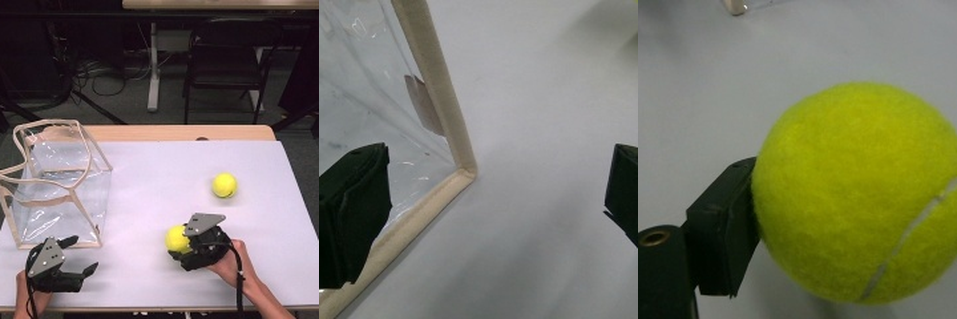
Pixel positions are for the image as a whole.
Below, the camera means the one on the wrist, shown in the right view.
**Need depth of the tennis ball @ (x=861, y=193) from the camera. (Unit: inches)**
The depth is 2.6 in.

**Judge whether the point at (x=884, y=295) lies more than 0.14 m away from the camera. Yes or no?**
no

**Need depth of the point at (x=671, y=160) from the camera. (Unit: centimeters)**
Estimated at 17.1 cm.

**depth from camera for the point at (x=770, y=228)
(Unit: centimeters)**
That's 7.7 cm.

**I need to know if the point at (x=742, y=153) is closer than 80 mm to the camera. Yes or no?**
no

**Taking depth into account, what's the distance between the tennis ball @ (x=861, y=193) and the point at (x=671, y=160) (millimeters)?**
I get 135 mm.

